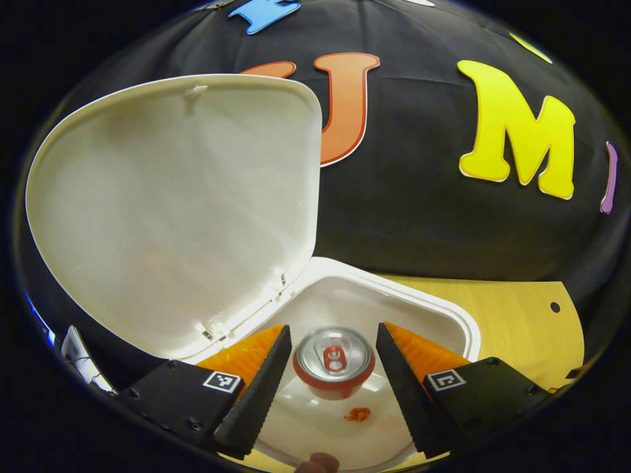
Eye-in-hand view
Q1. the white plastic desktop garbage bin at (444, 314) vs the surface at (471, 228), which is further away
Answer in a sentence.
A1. That's the surface at (471, 228).

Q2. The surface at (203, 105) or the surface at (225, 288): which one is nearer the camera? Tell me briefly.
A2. the surface at (203, 105)

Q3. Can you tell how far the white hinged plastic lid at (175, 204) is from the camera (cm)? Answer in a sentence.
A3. It's about 8.6 centimeters away.

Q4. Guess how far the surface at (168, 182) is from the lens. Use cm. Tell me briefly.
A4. 7.8 centimeters from the camera.

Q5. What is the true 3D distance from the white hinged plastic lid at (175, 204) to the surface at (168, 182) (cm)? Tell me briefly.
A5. Roughly 1.3 centimeters.

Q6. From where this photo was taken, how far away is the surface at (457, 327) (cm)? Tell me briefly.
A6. Depth: 12.3 centimeters.

